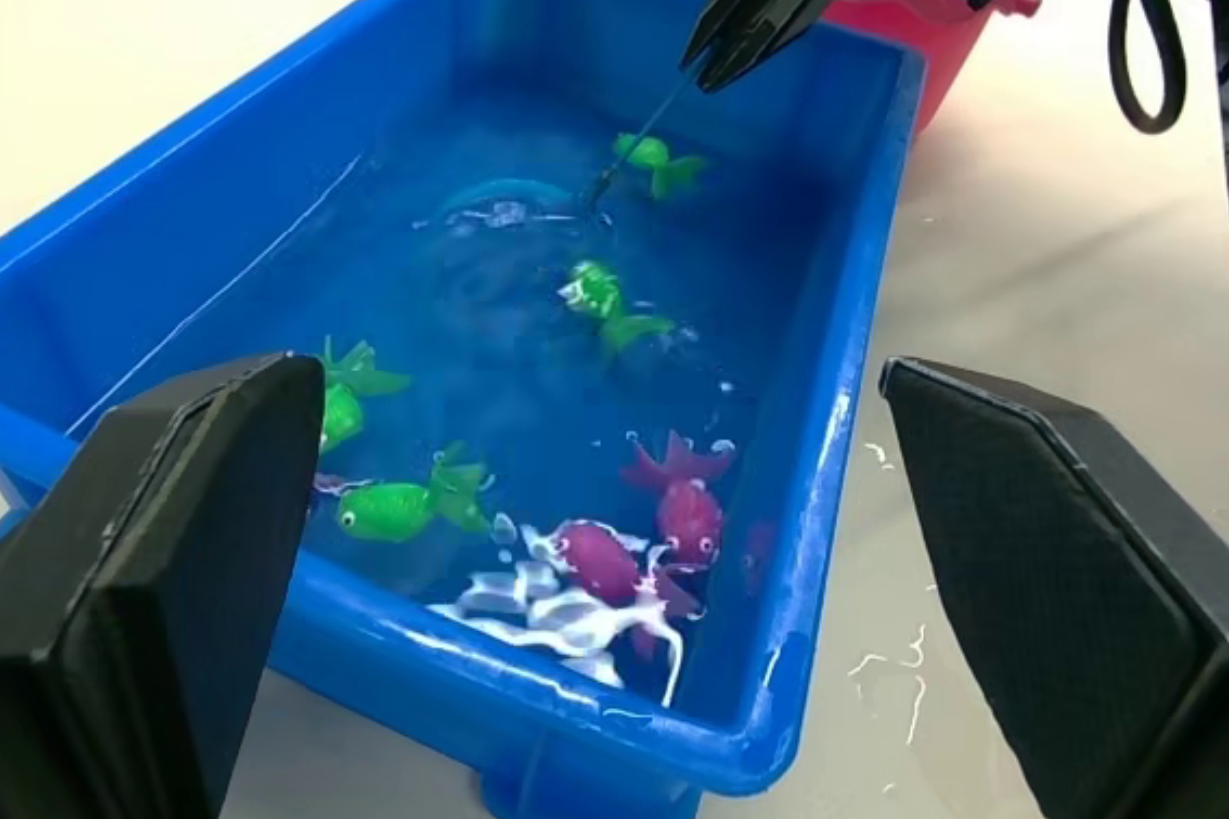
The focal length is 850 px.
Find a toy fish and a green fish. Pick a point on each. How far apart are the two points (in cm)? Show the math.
Toy fish: at (378, 510), depth ≈ 21.6 cm
Green fish: at (673, 174), depth ≈ 35.6 cm
Offset in the image plane ≈ 14.4 cm
Depth offset = 35.6 − 21.6 = 14.0 cm
Straight-line distance = √(offset in the image plane² + depth offset²) = √(14.4² + 14.0²) = 20.1 cm
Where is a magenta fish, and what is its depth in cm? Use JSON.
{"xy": [692, 514], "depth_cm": 22.9}
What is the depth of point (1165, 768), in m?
0.06
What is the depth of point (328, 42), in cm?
27.4
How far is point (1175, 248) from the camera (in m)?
0.42
